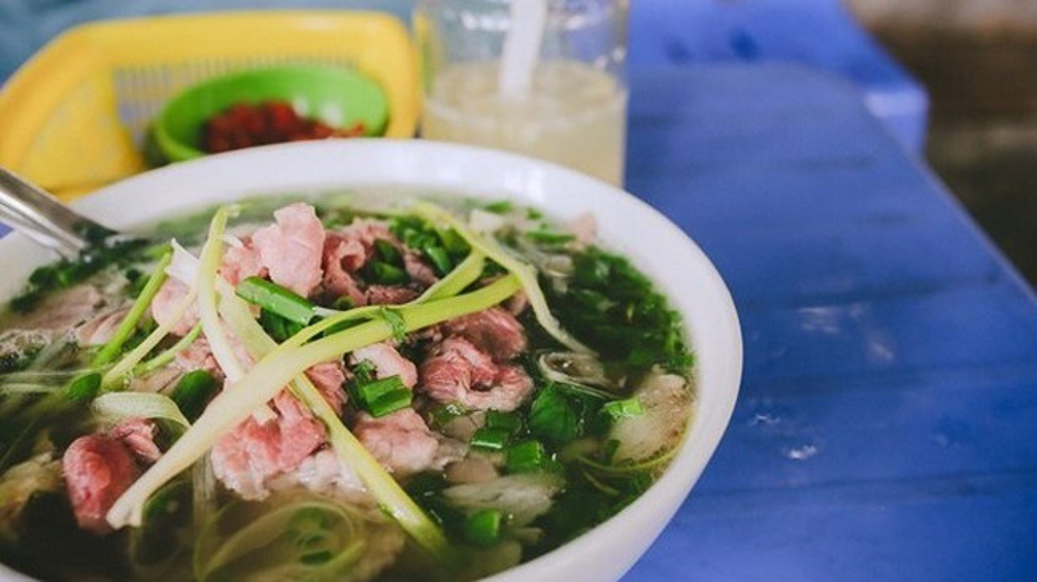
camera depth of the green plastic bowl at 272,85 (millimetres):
691
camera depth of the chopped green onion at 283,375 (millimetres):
408
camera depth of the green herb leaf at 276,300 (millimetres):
429
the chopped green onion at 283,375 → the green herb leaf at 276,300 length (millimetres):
29
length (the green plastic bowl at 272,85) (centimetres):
9
